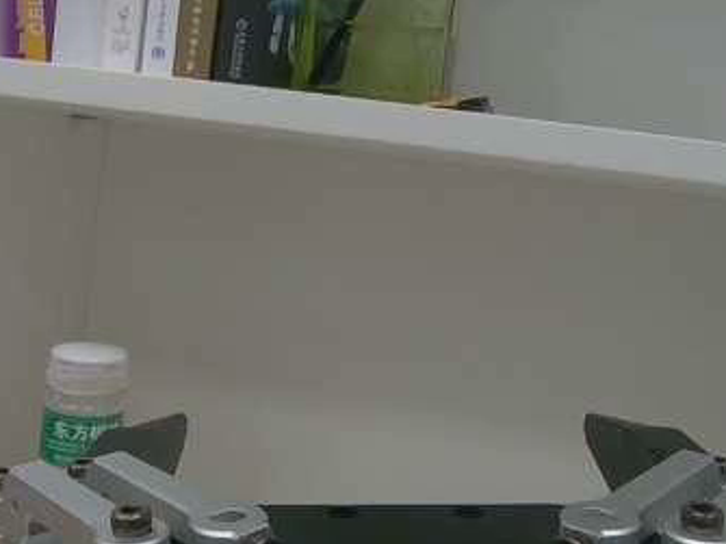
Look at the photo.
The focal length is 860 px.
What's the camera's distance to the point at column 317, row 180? 62.3 centimeters
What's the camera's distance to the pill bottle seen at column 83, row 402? 43.1 centimeters
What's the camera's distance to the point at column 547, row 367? 61.7 centimeters
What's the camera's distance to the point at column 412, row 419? 63.1 centimeters
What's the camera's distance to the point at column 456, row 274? 61.8 centimeters
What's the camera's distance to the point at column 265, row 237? 63.1 centimeters
